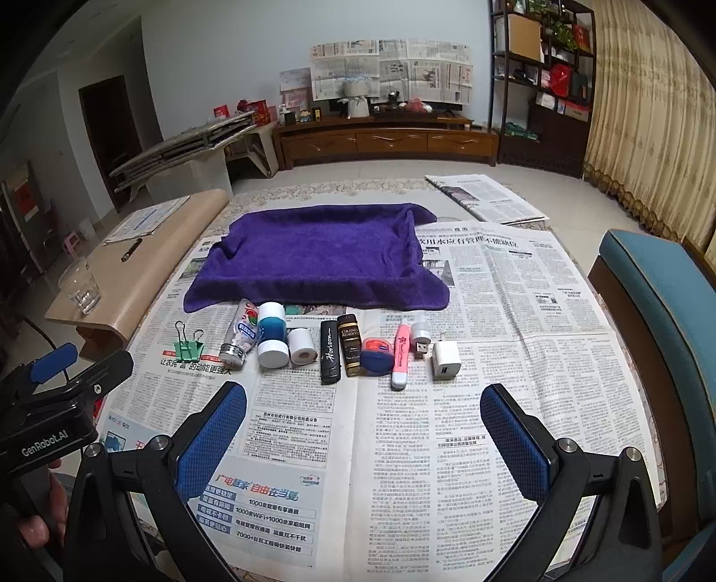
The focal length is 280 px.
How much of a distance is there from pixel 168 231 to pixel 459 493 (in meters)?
0.695

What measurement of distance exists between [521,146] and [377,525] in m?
2.622

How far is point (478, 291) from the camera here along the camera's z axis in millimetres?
359

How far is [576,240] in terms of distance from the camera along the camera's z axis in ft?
3.831

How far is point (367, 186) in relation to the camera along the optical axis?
0.627m

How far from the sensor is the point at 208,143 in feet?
3.492

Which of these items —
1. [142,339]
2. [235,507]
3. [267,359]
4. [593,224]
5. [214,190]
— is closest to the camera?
[235,507]

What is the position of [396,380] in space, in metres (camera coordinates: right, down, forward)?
(0.033, 0.074, 0.268)

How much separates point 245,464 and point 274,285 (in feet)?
0.734

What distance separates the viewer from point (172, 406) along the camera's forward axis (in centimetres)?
26.1

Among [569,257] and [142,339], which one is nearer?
[142,339]

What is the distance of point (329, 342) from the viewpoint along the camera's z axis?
304 mm

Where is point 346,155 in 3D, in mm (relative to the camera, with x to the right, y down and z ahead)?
(-134, -1210, 1979)

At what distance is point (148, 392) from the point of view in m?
0.273

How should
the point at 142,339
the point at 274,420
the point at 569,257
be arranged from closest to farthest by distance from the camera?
the point at 274,420 < the point at 142,339 < the point at 569,257

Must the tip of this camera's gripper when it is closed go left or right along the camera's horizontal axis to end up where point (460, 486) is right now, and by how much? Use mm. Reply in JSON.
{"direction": "right", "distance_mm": 85}

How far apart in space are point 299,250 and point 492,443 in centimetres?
39.3

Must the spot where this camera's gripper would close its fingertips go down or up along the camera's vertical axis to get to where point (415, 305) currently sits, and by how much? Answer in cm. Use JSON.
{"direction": "up", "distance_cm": 3.7}

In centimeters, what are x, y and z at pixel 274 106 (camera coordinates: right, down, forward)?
(-79.3, -178.2, 189.8)

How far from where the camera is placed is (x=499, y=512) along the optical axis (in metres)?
0.171

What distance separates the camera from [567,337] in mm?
287

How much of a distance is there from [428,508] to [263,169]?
90.76 inches

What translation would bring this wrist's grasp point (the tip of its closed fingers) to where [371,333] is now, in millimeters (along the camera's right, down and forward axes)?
(9, -4, 194)

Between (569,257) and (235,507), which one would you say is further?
(569,257)

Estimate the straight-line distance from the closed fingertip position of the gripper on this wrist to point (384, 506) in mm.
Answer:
150

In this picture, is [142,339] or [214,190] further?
[214,190]

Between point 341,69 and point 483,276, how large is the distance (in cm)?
215.4
